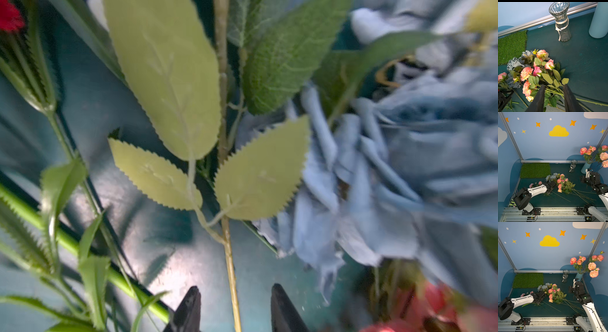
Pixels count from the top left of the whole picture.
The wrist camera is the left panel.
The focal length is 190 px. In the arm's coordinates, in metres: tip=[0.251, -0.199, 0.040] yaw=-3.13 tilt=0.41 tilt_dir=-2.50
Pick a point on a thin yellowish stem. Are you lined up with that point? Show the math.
Thin yellowish stem: at (228, 254)
Going straight down, the gripper lands at: (222, 255)
Gap right in the image ≈ 0.004 m
Gap up in the image ≈ 0.001 m
Image right, in the arm's axes = (cos(yaw), sin(yaw)) = (cos(-3.13), sin(-3.13)) = (-1.000, -0.012)
Image up, in the arm's axes = (-sin(yaw), cos(yaw)) = (0.012, -1.000)
Move = gap right × image right + gap up × image up = 0.004 × (-1.000, -0.012) + 0.001 × (0.012, -1.000) = (-0.004, -0.001) m
Target = tip + move = (0.251, -0.199) + (-0.004, -0.001) = (0.247, -0.200) m
Length of the move = √((-0.004)² + (-0.001)²) = 0.004 m
Lined up (within 0.02 m)? 0.004 < 0.02, so yes
